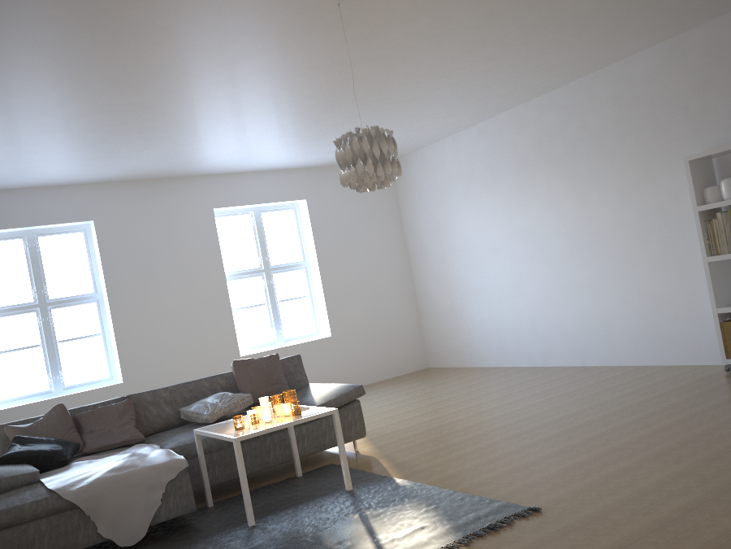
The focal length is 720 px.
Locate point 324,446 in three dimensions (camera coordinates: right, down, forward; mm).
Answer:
(-296, 1238, 5202)

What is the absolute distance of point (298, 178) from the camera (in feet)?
29.1

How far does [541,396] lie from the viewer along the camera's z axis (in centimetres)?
616

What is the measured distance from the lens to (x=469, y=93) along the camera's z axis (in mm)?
6651

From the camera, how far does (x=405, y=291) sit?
9513 millimetres

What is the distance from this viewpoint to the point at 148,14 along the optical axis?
3761mm

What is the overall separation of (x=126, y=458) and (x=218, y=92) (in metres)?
2.62

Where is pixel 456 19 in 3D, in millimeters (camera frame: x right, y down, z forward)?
(590, -1644, 4643)

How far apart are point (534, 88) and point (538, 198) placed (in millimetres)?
1171

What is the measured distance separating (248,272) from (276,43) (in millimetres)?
4426

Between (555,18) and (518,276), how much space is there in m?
3.48

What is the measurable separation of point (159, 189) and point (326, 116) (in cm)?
241

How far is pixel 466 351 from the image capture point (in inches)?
350

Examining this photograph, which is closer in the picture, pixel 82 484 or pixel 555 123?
pixel 82 484

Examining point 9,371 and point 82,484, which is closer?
point 82,484

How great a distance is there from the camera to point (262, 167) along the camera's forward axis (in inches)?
330

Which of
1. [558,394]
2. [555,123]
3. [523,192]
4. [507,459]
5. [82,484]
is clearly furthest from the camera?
[523,192]

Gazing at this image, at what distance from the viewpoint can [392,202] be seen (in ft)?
31.4

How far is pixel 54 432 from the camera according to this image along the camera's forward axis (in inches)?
193

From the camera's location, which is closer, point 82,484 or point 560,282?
point 82,484

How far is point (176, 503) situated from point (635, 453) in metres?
2.63

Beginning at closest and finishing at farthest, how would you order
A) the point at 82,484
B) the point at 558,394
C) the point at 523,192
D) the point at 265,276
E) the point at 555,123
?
the point at 82,484
the point at 558,394
the point at 555,123
the point at 523,192
the point at 265,276

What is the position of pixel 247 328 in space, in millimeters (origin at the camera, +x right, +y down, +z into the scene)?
(-1400, 636, 8574)
